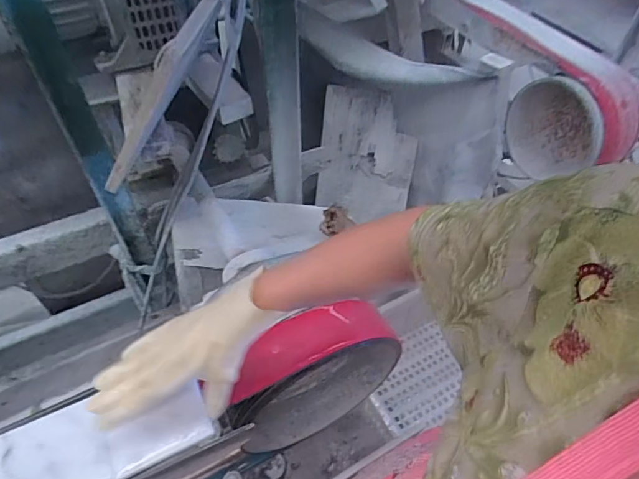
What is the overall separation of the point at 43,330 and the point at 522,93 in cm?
143.5

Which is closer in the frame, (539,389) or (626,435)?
(626,435)

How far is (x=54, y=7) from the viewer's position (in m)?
0.803

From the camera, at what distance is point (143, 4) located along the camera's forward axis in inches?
33.02

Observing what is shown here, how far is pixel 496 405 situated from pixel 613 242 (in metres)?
0.095

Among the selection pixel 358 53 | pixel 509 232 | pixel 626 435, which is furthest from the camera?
pixel 358 53

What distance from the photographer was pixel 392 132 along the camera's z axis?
140.2cm

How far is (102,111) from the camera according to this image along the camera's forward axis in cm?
93.0

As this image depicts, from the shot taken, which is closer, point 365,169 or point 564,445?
point 564,445

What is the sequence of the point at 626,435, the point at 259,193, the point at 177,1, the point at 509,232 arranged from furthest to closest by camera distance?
the point at 259,193 → the point at 177,1 → the point at 509,232 → the point at 626,435

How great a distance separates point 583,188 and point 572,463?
12.6 cm

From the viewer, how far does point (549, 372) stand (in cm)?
19.2

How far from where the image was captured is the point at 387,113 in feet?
4.522

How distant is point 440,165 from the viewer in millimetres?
1327

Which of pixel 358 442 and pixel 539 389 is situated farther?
pixel 358 442

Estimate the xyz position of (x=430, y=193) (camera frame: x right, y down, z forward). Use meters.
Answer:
(0.358, -0.142, 1.398)

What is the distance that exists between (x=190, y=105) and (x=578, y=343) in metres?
0.949

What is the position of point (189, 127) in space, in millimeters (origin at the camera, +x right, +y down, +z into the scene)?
(-282, -243, 1020)

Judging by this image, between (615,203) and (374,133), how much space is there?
49.49 inches

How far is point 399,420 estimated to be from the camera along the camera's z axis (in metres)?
1.048

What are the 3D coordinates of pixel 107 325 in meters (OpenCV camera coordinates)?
(-0.614, 0.254, 1.318)

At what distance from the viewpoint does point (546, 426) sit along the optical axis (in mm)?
174

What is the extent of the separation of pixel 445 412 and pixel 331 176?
799 millimetres
